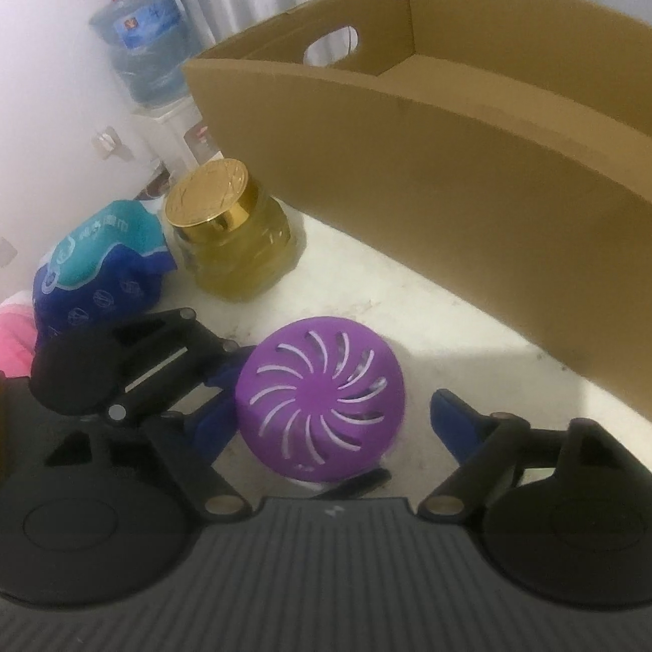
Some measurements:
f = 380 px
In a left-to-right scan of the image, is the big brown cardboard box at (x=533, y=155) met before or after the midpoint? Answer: After
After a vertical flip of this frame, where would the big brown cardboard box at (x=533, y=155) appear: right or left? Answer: Right
